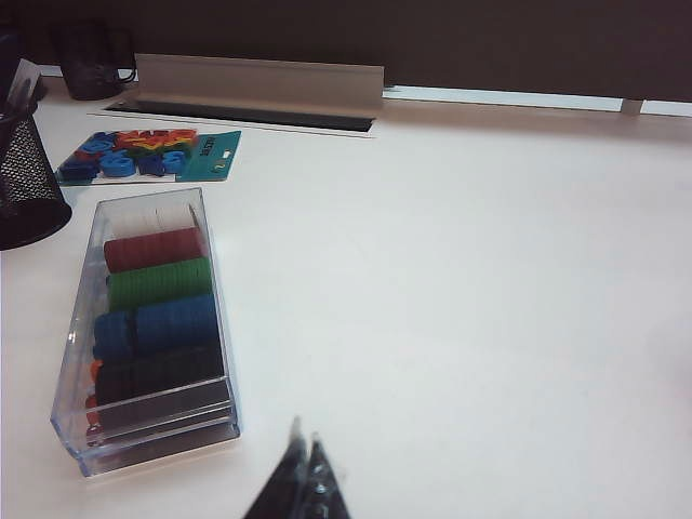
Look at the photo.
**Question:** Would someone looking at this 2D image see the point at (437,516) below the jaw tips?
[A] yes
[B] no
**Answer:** [A] yes

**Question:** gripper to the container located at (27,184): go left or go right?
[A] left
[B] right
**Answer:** [A] left

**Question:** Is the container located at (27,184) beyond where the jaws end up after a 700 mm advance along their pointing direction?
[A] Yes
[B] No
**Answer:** [B] No

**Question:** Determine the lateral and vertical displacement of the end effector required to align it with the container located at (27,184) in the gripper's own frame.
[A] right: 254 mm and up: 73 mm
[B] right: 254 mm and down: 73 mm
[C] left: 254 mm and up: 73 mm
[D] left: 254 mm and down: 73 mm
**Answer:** [D] left: 254 mm and down: 73 mm

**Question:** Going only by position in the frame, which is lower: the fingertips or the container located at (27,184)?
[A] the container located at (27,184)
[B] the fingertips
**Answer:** [B] the fingertips

